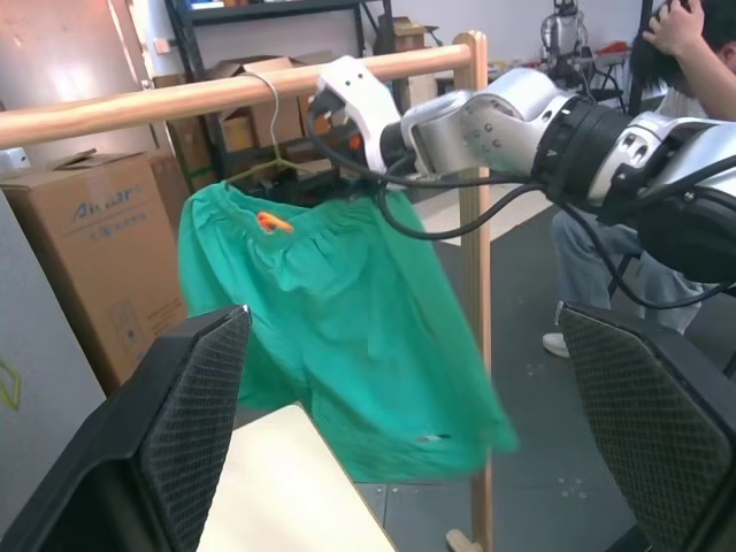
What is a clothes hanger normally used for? It is used to hang up clothes so they stay tidy and don't crease.
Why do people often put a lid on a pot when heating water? A lid keeps the heat in, so the water boils sooner.
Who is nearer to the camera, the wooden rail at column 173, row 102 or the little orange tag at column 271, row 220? The closer one is the wooden rail.
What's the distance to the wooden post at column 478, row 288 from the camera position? It's about 66.0 cm away.
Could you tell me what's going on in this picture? A robot arm is beside a pair of green shorts hanging from a wooden rack, with cardboard boxes, shelves and a seated person in the background.
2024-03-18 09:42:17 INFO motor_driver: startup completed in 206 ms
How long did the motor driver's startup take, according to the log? The startup took 206 ms.
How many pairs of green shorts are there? There is one pair of green shorts.
